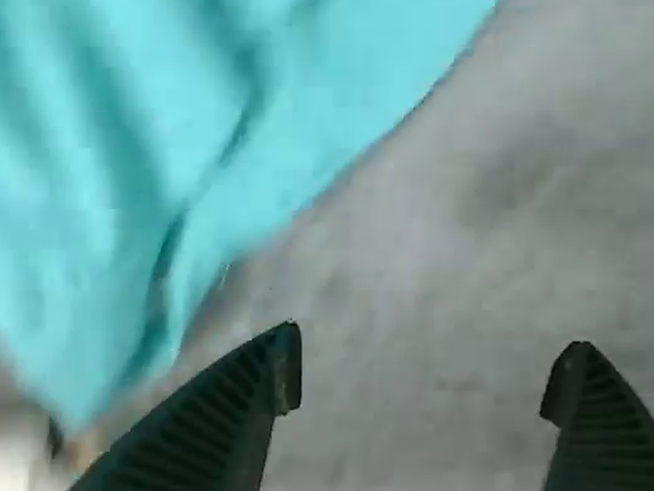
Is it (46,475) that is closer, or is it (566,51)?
(566,51)

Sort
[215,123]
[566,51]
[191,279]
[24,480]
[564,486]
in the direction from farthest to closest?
[24,480] → [191,279] → [215,123] → [566,51] → [564,486]

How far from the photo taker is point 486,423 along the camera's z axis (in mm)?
217

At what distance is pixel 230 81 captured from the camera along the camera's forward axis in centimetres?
16.2

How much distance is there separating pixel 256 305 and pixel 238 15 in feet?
0.31

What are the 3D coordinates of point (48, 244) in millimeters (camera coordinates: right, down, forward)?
(-94, 0, 198)

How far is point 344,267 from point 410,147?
0.05 metres

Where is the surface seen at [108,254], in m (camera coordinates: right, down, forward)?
(-0.072, 0.003, 0.191)

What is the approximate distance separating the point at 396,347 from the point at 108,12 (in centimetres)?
13.8

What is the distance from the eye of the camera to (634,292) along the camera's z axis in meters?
0.18

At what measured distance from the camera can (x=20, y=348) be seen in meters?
0.22

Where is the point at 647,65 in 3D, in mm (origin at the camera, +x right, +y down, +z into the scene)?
(82, -46, 145)

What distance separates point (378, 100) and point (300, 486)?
6.72 inches

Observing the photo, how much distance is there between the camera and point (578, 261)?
17.7cm

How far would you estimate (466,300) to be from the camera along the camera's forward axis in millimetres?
190

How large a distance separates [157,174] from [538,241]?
0.12 metres

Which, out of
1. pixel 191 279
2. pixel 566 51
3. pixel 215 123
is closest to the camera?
pixel 566 51

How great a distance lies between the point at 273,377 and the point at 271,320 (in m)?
0.09

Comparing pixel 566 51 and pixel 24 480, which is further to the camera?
pixel 24 480

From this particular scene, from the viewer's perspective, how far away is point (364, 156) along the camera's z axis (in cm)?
16.9

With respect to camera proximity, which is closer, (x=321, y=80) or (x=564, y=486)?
(x=564, y=486)

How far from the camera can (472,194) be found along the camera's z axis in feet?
0.56

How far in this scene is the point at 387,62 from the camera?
0.15 meters
